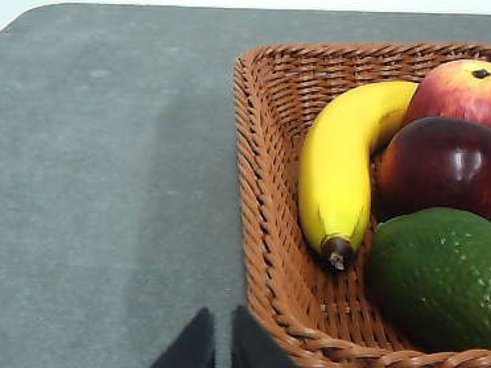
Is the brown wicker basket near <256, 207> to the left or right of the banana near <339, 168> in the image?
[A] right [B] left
B
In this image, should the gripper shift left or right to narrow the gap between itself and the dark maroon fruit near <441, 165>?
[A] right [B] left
A
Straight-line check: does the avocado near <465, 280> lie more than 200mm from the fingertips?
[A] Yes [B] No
B
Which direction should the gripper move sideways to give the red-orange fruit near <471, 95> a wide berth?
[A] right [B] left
B
